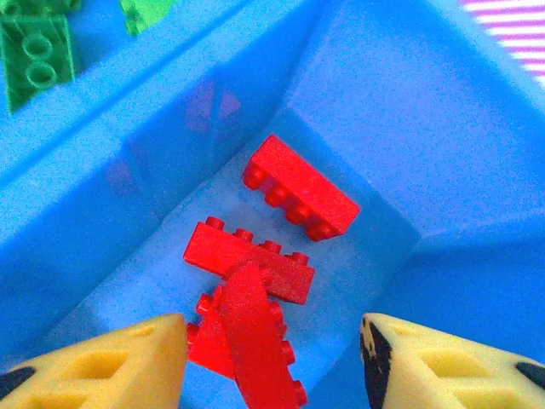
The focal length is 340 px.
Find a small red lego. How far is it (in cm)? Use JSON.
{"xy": [292, 185], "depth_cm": 17.4}
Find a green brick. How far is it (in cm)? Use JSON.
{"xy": [35, 43], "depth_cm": 17.1}
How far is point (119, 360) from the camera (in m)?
0.070
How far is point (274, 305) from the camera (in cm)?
13.4
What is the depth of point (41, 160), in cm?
7.8
